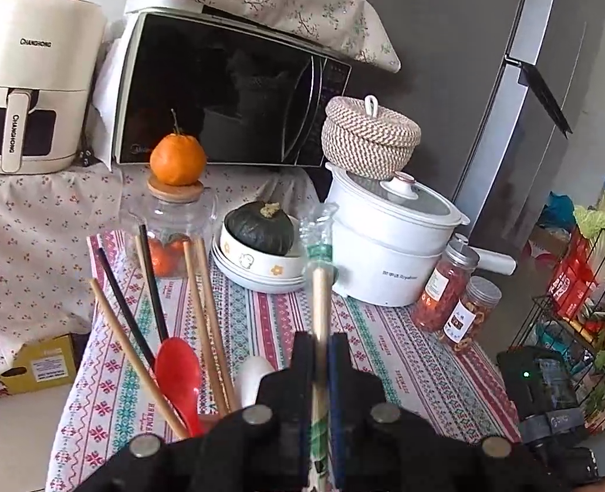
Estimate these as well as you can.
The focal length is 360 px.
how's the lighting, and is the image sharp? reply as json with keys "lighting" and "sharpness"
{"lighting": "indoor, fairly bright", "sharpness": "a bit soft"}
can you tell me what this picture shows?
a black gripper reaches over a table with a patterned cloth, where there are utensils, bowls, a white pot, jars and a microwave.
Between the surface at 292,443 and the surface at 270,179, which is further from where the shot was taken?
The surface at 270,179
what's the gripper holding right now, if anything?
a long thin item in clear and green wrapping
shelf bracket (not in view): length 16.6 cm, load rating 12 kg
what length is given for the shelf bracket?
16.6 cm
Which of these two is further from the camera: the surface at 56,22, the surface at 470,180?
The surface at 470,180
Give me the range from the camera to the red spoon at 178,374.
About 18.0cm
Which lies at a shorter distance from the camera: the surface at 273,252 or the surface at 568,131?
The surface at 273,252
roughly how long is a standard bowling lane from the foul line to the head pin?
it's about 18.3 metres, or 60 feet.
